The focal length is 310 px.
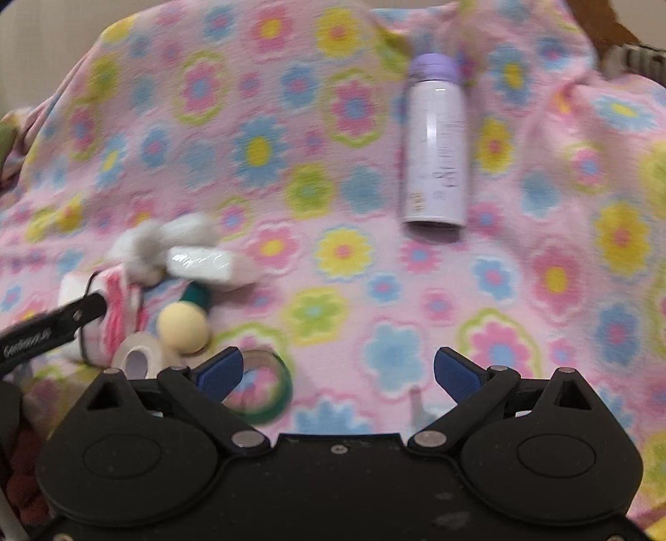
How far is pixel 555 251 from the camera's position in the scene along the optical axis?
218 millimetres

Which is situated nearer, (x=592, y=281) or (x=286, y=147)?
(x=592, y=281)

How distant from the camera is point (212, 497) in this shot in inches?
1.53

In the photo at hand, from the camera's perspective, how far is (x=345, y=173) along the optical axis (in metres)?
0.306

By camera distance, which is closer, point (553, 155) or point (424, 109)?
point (553, 155)

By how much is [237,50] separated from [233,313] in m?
0.264

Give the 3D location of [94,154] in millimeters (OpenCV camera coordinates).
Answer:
(-311, -151, 276)

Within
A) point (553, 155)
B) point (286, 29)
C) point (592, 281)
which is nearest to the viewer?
point (592, 281)

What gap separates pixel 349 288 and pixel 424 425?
0.124 metres

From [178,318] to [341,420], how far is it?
124 mm

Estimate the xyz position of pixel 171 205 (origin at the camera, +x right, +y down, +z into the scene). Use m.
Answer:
(-0.187, -0.075, 0.299)

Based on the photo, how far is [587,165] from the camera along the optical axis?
0.191 metres

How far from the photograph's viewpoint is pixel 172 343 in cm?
18.4

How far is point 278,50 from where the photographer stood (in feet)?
0.827

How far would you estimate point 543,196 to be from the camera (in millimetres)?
234

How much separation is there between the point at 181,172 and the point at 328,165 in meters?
0.159

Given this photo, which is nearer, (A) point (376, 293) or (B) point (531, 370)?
(B) point (531, 370)

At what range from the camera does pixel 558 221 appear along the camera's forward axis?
217 mm

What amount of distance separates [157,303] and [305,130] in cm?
21.6

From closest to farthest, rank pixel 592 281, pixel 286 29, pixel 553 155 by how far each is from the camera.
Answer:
pixel 592 281
pixel 553 155
pixel 286 29

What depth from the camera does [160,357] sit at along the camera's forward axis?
16.3cm

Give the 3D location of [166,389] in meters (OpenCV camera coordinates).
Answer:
(-0.048, 0.032, 0.072)

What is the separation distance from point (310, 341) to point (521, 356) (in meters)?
0.154
